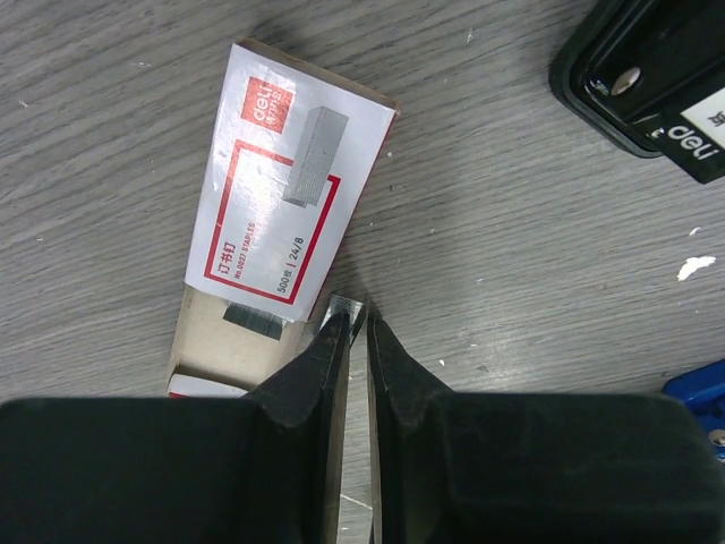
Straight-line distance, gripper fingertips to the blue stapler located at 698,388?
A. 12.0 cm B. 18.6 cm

A

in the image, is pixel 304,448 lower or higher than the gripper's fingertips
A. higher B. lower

B

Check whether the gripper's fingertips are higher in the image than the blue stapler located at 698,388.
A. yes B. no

A

